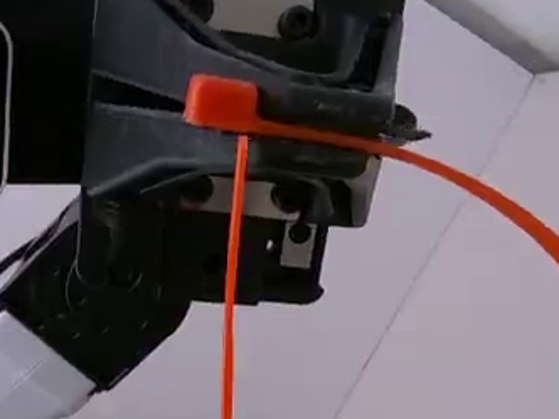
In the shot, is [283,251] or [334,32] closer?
[334,32]

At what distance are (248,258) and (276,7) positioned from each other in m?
0.063

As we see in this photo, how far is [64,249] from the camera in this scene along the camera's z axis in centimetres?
23.6

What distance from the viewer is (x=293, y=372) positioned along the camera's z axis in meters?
0.861

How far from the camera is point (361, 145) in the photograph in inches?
3.30

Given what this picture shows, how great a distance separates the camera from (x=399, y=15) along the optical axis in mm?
153

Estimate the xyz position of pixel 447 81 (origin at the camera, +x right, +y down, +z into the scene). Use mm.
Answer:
(208, -158, 874)

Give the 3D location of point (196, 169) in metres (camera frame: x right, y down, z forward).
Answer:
(-0.013, -0.006, 0.104)

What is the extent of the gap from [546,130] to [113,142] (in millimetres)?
762

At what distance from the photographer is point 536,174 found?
2.561 ft

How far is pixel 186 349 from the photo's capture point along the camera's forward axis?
2.700 ft

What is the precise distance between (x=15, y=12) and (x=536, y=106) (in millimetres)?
798

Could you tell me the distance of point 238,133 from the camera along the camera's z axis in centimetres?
8.8

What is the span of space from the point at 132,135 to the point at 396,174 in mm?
760

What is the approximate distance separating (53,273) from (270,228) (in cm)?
10.3

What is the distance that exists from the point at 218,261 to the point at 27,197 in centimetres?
66.1

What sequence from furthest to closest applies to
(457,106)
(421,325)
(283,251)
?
(457,106)
(421,325)
(283,251)

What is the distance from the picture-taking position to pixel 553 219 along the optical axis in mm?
708

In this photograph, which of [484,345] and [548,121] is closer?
[484,345]

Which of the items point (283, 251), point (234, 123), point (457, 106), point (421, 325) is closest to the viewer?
point (234, 123)

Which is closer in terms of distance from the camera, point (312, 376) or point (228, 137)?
point (228, 137)

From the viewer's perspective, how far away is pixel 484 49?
880 mm

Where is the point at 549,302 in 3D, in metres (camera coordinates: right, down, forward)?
(0.257, 0.090, 0.647)
